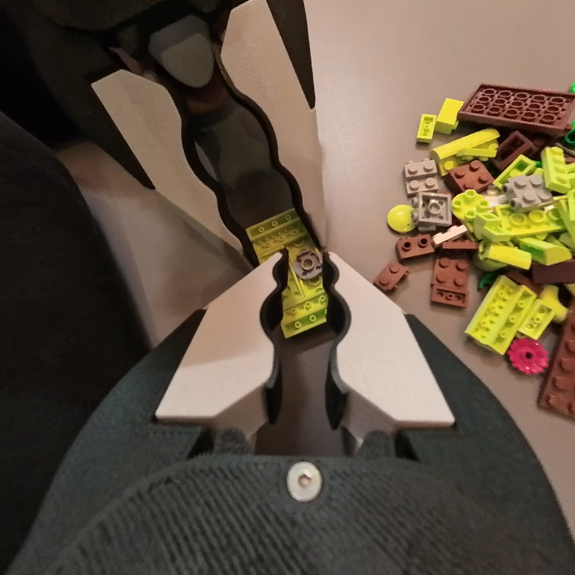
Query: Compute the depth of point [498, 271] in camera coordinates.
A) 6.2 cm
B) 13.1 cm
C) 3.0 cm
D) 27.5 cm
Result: B
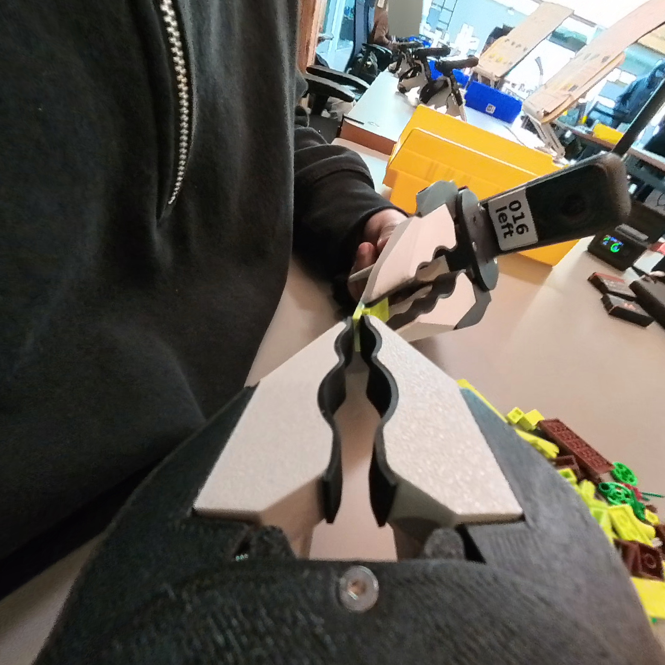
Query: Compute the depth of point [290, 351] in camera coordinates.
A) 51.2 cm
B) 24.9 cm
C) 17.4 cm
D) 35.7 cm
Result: B
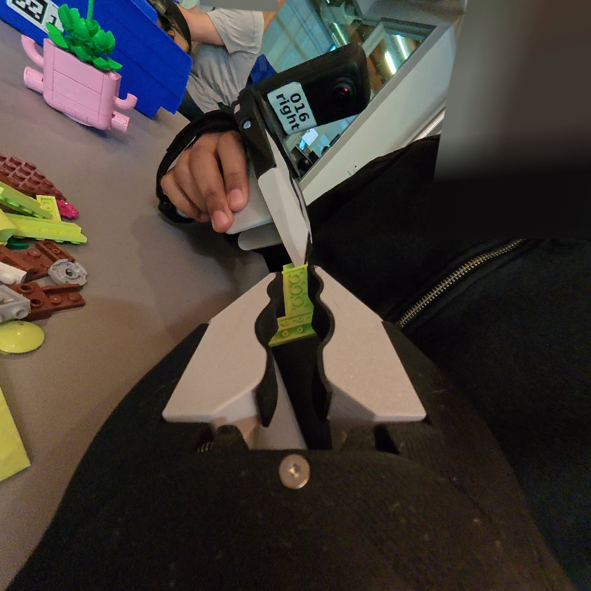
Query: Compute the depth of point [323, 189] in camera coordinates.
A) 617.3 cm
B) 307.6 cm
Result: B
